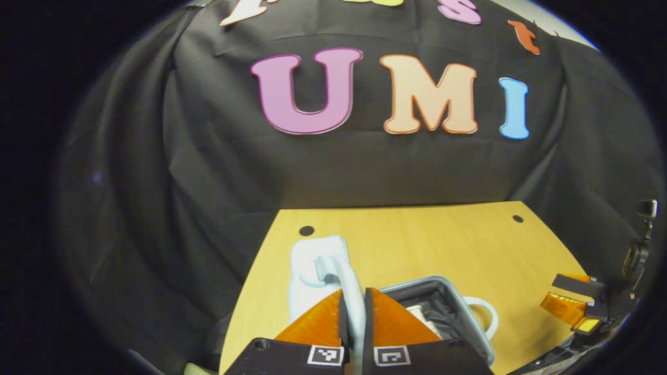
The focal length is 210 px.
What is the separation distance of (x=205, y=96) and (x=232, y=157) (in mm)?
278

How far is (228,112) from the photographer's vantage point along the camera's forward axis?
56.4 cm

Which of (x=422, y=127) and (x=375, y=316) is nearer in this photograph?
(x=375, y=316)

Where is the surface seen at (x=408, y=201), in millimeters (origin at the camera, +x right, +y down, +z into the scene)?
(287, 56, 751)

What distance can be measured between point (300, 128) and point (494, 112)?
66.9 cm

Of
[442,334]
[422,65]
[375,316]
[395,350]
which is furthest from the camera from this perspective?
[422,65]

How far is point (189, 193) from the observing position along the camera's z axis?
68.5cm

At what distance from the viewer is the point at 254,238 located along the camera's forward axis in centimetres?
87.3

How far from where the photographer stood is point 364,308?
101mm

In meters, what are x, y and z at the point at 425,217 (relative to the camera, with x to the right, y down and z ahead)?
(0.331, 0.121, 0.684)

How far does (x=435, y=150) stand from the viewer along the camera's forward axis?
62.6 cm

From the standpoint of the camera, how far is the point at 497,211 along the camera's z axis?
658mm

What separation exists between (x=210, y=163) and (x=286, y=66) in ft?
1.503

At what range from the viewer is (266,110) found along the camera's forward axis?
0.563 meters

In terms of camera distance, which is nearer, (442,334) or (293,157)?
(442,334)

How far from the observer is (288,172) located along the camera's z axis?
691 mm

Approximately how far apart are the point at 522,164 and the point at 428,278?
0.756m

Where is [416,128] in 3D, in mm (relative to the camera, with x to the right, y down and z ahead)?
(255, -215, 587)

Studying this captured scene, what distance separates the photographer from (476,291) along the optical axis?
1.203 feet

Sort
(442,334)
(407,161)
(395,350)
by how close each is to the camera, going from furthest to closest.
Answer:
(407,161) → (442,334) → (395,350)

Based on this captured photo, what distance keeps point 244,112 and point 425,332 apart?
689mm

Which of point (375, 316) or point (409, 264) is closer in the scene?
point (375, 316)

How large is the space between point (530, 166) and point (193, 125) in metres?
1.389
